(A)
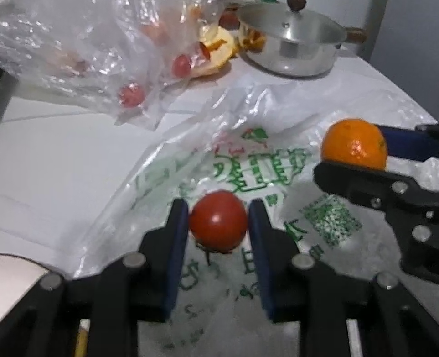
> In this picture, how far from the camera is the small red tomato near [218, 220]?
The camera's distance to the small red tomato near [218, 220] comes out to 4.6 inches.
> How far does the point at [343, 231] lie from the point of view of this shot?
The point at [343, 231] sits 8.6 inches from the camera.
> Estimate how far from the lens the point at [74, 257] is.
In camera coordinates, the point at [74, 257] has a depth of 7.4 inches.
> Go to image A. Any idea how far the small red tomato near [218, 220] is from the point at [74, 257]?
The estimated distance from the point at [74, 257] to the small red tomato near [218, 220] is 5.4 inches.
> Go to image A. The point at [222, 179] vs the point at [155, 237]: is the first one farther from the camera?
yes
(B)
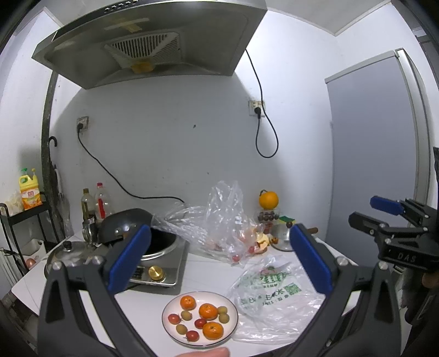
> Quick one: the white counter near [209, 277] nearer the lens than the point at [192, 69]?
yes
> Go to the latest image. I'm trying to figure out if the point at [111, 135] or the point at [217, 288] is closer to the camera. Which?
Looking at the point at [111, 135] and the point at [217, 288], what sits nearer the lens is the point at [217, 288].
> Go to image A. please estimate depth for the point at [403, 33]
Seen from the camera, the point at [403, 33] lies at a depth of 17.8 inches.
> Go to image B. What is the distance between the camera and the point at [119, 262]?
From where the picture was taken, the point at [119, 262] is about 2.7 inches away.
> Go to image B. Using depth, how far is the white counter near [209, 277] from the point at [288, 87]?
The distance from the white counter near [209, 277] to the point at [288, 87] is 41.4 inches.
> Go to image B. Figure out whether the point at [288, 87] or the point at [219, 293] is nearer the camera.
Depth-wise, of the point at [219, 293] and the point at [288, 87], the nearer is the point at [219, 293].
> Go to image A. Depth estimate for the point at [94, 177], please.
Looking through the camera, the point at [94, 177] is about 9.4 inches away.
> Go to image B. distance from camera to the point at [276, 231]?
Relative to the camera, the point at [276, 231] sits at a depth of 25.3 inches.
